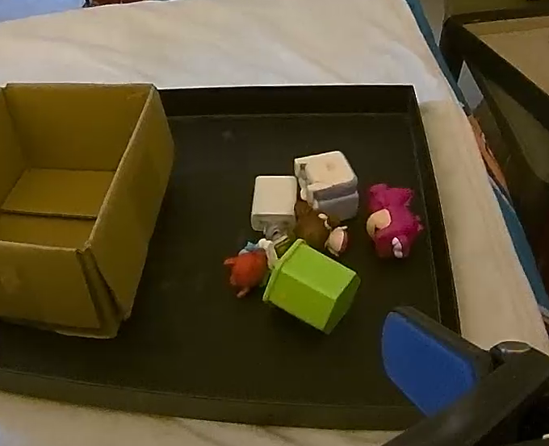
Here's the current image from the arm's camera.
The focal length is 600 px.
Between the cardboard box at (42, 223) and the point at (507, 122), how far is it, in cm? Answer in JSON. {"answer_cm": 47.6}
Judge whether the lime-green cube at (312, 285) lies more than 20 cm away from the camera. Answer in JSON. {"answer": true}
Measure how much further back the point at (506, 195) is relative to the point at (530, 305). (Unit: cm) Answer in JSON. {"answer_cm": 11.0}
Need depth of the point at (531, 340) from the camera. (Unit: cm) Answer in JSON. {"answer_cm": 39.9}
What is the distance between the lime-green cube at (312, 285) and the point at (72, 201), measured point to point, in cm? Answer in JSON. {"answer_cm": 23.9}
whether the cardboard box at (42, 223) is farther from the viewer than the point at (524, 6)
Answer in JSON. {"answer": false}
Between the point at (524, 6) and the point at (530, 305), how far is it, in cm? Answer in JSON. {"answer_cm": 58.8}
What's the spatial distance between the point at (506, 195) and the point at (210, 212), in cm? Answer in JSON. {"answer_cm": 27.2}
